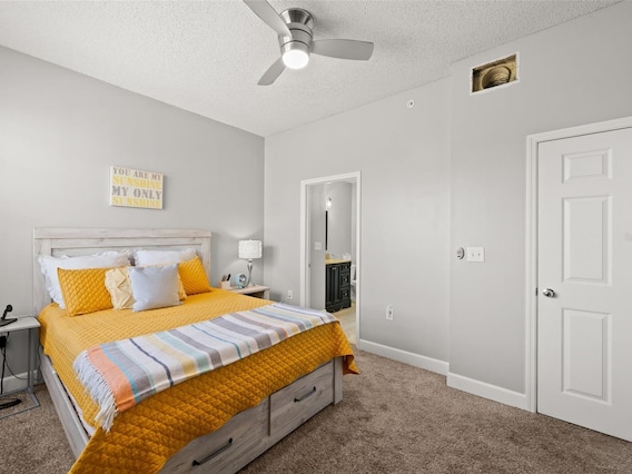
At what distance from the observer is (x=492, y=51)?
8.37ft

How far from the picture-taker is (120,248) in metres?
3.06

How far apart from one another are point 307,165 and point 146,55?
2115 millimetres

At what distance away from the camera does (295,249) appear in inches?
168

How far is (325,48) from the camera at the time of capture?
2.06 metres

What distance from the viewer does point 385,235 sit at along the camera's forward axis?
11.0 ft

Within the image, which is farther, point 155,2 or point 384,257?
point 384,257

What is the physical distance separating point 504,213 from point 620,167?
690mm

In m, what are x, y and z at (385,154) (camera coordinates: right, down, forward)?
(0.75, -0.90, 3.37)

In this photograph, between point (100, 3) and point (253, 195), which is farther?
point (253, 195)

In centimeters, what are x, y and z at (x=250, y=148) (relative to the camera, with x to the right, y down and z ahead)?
(-94, -127, 441)

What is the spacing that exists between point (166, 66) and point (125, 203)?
1367 mm

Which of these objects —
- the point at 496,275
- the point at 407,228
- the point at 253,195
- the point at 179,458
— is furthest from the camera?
the point at 253,195

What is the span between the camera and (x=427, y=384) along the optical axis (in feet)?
8.98

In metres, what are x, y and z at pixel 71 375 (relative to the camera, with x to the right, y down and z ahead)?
(-1.26, 0.72, 1.57)

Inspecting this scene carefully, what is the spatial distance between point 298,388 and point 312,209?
267 cm

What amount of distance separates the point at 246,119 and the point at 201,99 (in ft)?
2.23

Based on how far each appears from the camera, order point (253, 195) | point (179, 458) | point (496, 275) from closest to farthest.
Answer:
point (179, 458) < point (496, 275) < point (253, 195)

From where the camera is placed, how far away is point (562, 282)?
2.24 meters

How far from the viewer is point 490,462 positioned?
5.86 feet

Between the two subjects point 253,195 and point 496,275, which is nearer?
point 496,275

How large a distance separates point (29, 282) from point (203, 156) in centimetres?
212

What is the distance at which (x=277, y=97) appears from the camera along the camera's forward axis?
10.9 feet
